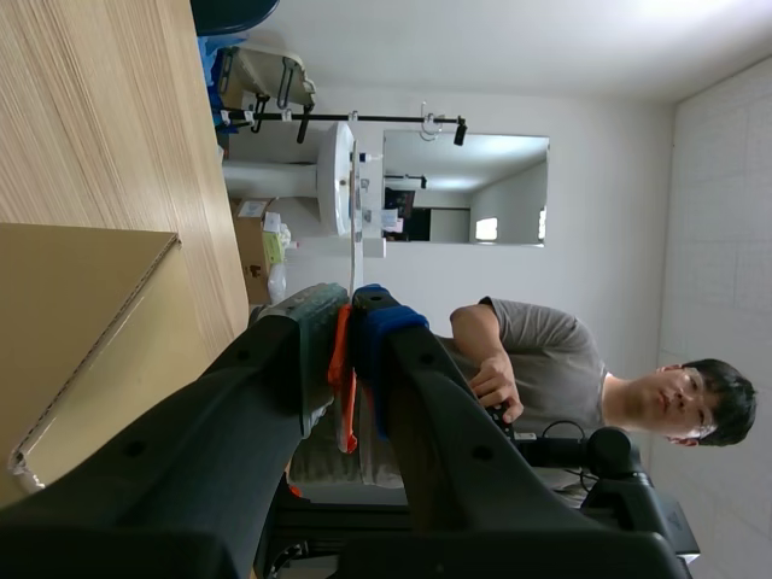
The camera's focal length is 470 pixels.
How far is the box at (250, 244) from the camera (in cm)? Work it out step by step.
Actual size ~ 48.9 cm
Edge pixels: (250, 199), (250, 304)
Apparent size = 304 - 199 = 105 px
Depth = focal length * actual size / apparent size = 470 * 48.9 / 105 = 218.9 cm
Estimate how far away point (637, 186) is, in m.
2.479
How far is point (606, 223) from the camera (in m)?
2.506
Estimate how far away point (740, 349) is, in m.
2.023
